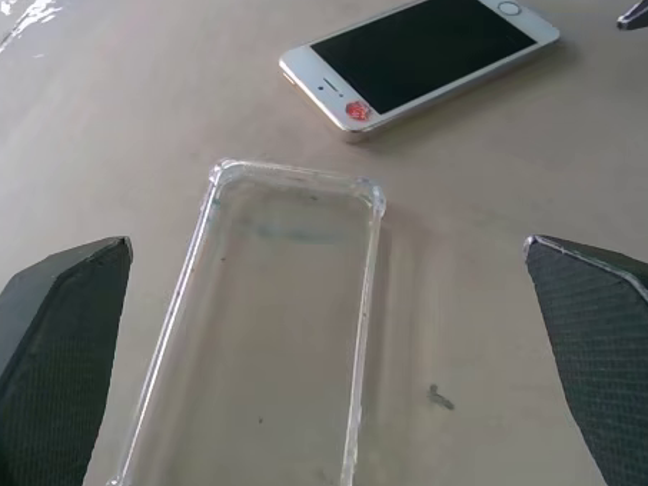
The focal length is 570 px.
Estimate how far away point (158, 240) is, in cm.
19.6
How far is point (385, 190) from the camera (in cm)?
21.1
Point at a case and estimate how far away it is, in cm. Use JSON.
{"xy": [238, 470], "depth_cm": 15.2}
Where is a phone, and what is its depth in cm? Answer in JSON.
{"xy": [415, 56], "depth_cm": 24.7}
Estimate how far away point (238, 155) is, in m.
0.22
